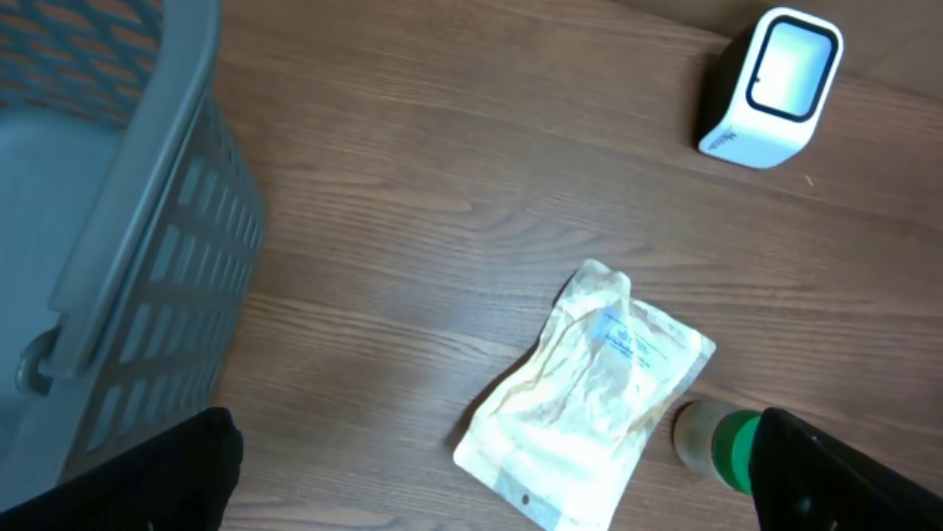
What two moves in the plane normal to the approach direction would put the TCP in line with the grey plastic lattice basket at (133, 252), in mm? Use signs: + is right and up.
[-119, 3]
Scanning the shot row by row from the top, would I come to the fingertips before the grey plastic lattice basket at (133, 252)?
no
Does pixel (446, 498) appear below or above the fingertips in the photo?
below
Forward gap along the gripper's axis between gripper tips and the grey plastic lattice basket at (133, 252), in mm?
81
